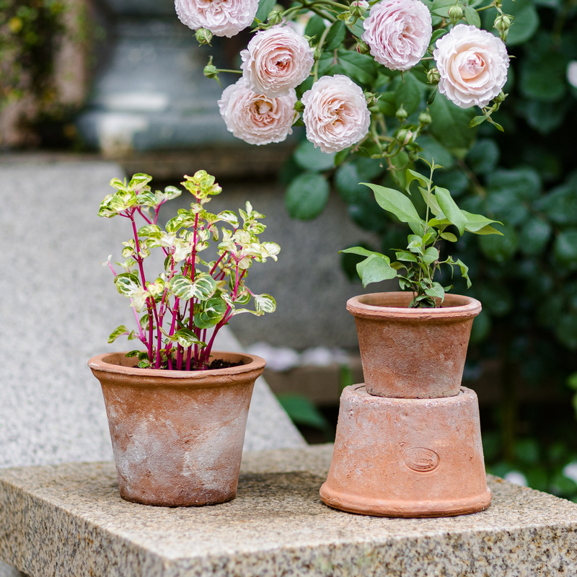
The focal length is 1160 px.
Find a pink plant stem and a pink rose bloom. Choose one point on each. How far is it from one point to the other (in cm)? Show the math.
Pink plant stem: pixel (143, 281), depth ≈ 119.2 cm
Pink rose bloom: pixel (471, 65), depth ≈ 112.3 cm
Offset across the image ≈ 38.8 cm
Depth offset = 119.2 − 112.3 = 6.9 cm
Distance = √(offset across the image² + depth offset²) = √(38.8² + 6.9²) = 39.4 cm
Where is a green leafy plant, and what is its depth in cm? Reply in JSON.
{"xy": [185, 270], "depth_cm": 121.4}
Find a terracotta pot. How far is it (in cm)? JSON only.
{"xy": [177, 428], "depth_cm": 117.4}
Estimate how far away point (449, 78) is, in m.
1.127
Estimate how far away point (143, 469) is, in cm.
118.7
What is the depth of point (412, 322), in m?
1.146
